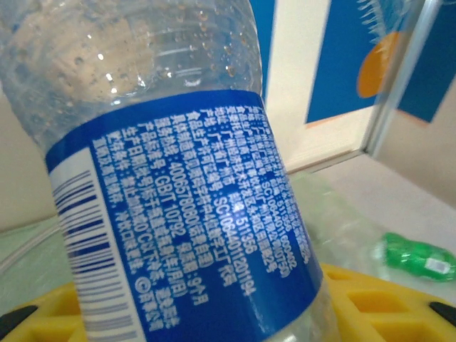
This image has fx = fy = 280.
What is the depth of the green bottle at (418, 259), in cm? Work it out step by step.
True size ~ 6.1 cm
Edge pixels: (413, 275), (424, 242)
Size in the image = sqrt((424 - 413)**2 + (275 - 242)**2) = 35 px
Depth = focal length * true size / size in the image = 280 * 6.1 / 35 = 48.8 cm
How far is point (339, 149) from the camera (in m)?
0.817
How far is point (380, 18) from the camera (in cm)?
61.0
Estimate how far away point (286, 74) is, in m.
0.574
